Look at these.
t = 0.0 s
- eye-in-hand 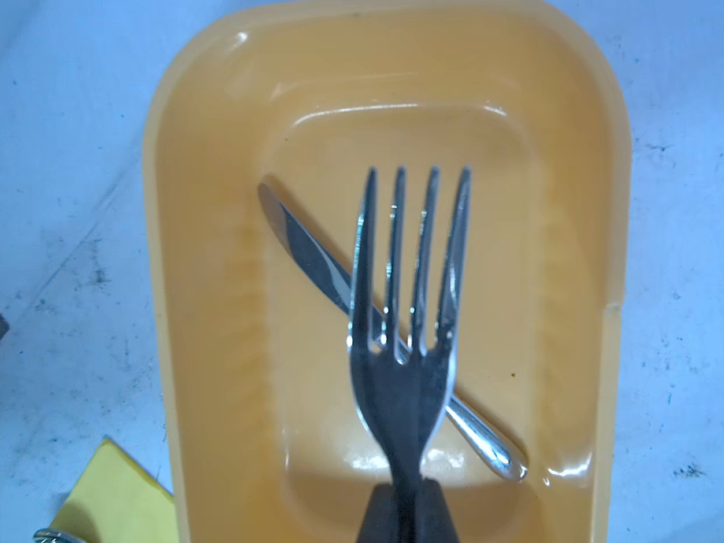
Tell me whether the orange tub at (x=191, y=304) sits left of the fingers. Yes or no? Yes
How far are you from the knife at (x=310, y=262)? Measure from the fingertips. 12.7 cm
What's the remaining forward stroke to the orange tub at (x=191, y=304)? 7.5 cm
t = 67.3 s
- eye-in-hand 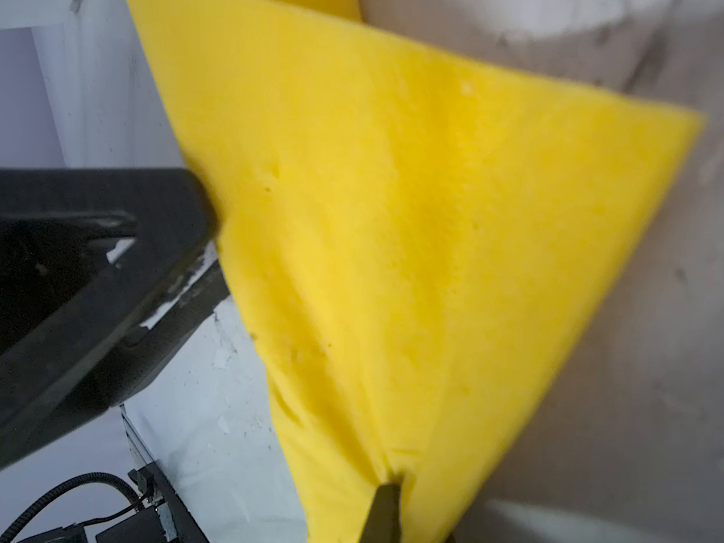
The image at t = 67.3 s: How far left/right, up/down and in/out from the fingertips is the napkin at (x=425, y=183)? 0.5 cm right; 7.3 cm up; 0.2 cm back
